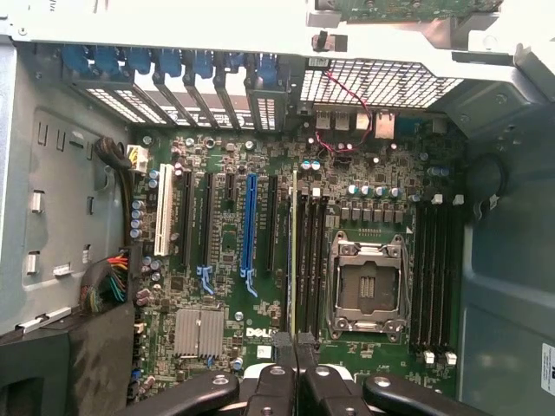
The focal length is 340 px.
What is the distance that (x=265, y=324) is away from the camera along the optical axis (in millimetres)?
328

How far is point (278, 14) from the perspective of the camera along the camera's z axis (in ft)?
1.159

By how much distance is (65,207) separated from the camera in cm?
24.1

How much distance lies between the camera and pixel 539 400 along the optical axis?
0.227 meters

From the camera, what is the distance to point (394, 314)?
1.063 ft

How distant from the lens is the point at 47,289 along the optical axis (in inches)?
8.85

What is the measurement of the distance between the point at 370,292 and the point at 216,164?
0.193 metres

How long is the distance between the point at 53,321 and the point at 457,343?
0.342 meters

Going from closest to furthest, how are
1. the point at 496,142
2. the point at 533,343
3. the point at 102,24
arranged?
the point at 102,24, the point at 533,343, the point at 496,142

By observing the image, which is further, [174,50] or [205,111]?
[205,111]

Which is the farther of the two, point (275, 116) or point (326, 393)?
point (275, 116)

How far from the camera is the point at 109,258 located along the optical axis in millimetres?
288

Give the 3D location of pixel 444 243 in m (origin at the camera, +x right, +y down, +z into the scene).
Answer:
(0.162, 0.030, 0.329)

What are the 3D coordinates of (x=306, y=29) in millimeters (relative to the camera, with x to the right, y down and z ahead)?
(16, -99, 184)

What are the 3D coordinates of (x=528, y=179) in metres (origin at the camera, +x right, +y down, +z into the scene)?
(0.185, -0.024, 0.249)

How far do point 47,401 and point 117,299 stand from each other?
4.19 inches

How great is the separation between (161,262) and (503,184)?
309mm

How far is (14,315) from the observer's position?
19.8 cm

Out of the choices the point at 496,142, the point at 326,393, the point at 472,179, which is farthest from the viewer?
the point at 472,179

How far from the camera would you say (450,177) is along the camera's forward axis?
0.332 meters

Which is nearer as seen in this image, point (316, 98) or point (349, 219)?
point (316, 98)

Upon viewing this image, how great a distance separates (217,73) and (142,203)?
0.530ft

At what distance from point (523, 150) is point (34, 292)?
355 mm
